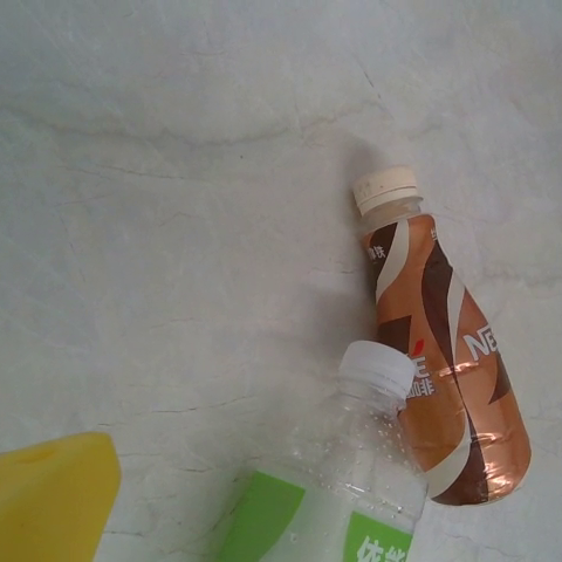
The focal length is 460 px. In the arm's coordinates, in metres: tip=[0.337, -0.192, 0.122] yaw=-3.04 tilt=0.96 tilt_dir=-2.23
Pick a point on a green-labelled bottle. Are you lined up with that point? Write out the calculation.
Green-labelled bottle: pixel (328, 505)
Spot straight below the gripper: (146, 418)
Error right in the image ≈ 0.041 m
Error up in the image ≈ -0.027 m
Image right, in the arm's axes = (cos(yaw), sin(yaw)) = (cos(-3.04), sin(-3.04)) = (-0.995, -0.101)
Image up, in the arm's axes = (-sin(yaw), cos(yaw)) = (0.101, -0.995)
Move = error right × image right + error up × image up = 0.041 × (-0.995, -0.101) + (-0.027) × (0.101, -0.995) = (-0.044, 0.023) m
New position = tip + move = (0.337, -0.192) + (-0.044, 0.023) = (0.293, -0.169) m
Length of the move = √((-0.044)² + 0.023²) = 0.050 m
Lined up (within 0.02 m)? 0.050 ≥ 0.02, so no
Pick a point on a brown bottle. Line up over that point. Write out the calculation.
Brown bottle: pixel (444, 364)
Spot straight below the gripper: (146, 418)
Error right in the image ≈ 0.111 m
Error up in the image ≈ 0.019 m
Image right, in the arm's axes = (cos(yaw), sin(yaw)) = (cos(-3.04), sin(-3.04)) = (-0.995, -0.101)
Image up, in the arm's axes = (-sin(yaw), cos(yaw)) = (0.101, -0.995)
Move = error right × image right + error up × image up = 0.111 × (-0.995, -0.101) + 0.019 × (0.101, -0.995) = (-0.109, -0.030) m
New position = tip + move = (0.337, -0.192) + (-0.109, -0.030) = (0.228, -0.222) m
Length of the move = √((-0.109)² + (-0.030)²) = 0.113 m
Lined up already (within 0.02 m)? 0.113 ≥ 0.02, so no
